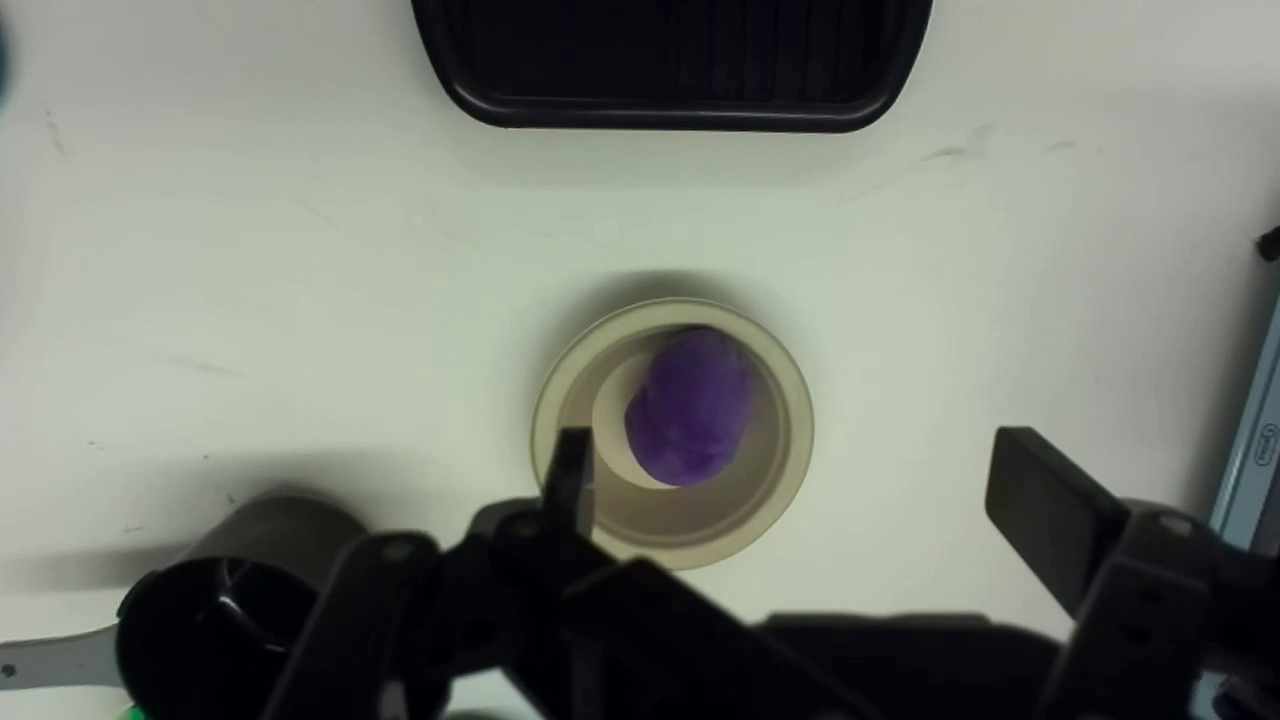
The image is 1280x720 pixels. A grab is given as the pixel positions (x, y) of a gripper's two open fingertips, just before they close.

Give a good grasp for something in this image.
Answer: [[189, 511], [353, 556]]

